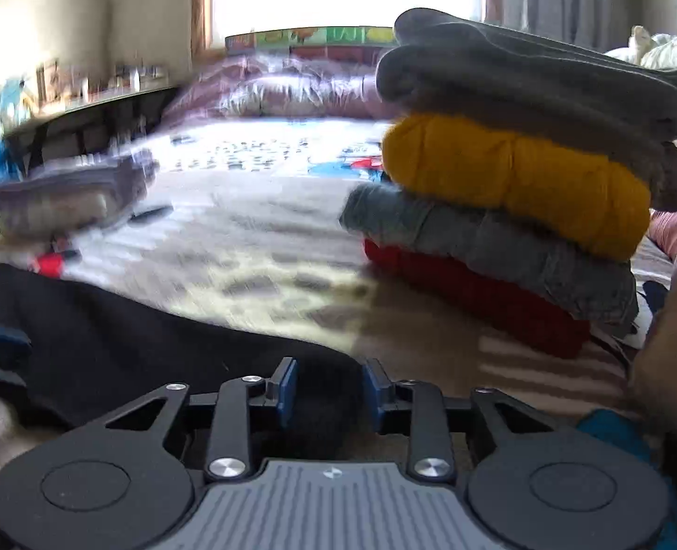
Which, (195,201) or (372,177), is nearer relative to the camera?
(195,201)

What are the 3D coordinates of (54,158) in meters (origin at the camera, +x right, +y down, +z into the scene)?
(-1.607, -0.679, 1.406)

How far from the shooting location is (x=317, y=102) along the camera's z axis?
1.17 metres

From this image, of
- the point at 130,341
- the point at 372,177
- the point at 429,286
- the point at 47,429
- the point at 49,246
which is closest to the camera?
the point at 47,429

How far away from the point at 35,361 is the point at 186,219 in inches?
9.77

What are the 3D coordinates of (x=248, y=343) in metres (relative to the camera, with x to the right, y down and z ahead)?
(-0.053, 0.040, 0.198)

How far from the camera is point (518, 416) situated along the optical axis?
74mm

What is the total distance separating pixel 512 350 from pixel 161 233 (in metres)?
0.35

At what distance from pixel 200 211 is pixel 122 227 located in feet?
0.34

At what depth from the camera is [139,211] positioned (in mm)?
407

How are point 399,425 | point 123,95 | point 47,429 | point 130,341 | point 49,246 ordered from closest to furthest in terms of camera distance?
point 399,425, point 47,429, point 130,341, point 49,246, point 123,95

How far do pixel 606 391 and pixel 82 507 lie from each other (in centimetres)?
25.8

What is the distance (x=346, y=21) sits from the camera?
135.1 centimetres

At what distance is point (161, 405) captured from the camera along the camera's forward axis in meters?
0.08

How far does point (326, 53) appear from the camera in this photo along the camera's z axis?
1.38m

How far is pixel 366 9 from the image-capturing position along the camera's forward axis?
1304mm

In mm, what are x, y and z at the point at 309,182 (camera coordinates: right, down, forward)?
(-40, -132, 481)

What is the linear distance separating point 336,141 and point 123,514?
2.734ft

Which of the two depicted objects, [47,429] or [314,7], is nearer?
[47,429]

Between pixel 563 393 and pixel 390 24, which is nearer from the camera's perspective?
pixel 563 393

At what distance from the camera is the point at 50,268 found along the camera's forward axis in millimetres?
284

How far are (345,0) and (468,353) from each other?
175.7 cm

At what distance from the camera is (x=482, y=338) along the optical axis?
21.9 centimetres
